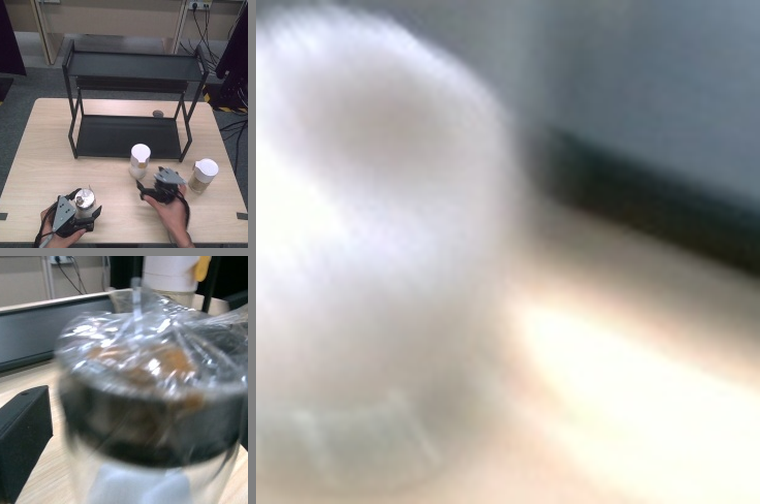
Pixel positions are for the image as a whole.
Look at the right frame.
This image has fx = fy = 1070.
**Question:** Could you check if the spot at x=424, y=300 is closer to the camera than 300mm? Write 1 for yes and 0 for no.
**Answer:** 1

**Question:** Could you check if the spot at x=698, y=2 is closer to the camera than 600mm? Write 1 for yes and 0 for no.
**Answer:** 1

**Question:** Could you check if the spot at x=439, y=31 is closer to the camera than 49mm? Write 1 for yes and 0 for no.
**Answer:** 0

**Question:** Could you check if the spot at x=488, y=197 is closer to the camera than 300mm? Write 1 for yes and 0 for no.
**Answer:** 1

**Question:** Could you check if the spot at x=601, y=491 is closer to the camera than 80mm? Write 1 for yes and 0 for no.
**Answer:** 0

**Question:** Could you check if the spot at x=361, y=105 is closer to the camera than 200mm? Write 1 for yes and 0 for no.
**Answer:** 1

